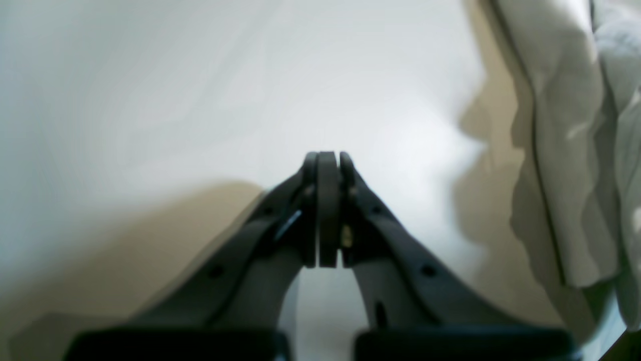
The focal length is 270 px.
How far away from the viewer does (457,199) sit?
0.17m

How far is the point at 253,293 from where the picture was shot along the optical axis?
0.221 ft

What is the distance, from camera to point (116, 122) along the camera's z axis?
0.399ft

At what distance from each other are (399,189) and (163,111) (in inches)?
5.14

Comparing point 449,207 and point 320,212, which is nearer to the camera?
point 320,212

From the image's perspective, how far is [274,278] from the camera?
0.08m

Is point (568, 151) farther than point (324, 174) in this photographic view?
Yes

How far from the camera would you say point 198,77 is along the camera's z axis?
0.13 meters

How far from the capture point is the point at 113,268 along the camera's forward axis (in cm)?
11.6

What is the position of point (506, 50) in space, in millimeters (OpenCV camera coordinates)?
(133, -98, 200)

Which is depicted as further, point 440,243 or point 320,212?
point 440,243

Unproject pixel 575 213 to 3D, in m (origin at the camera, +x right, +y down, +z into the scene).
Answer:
(0.164, 0.020, 0.176)

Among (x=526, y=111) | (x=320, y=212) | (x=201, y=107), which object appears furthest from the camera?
(x=526, y=111)

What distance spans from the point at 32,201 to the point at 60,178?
0.01 m

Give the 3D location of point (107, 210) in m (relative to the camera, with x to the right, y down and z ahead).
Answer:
(-0.094, 0.012, 0.117)

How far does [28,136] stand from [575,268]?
1.001 ft

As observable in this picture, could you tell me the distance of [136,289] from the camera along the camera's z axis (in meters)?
0.12

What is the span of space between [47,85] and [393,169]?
17.0 centimetres

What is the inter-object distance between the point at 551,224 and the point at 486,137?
79 mm

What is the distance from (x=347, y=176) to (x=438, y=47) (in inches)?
5.34

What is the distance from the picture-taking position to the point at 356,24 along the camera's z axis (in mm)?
165

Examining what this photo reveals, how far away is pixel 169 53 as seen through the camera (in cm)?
13.1

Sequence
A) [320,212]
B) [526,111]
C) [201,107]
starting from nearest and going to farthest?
1. [320,212]
2. [201,107]
3. [526,111]
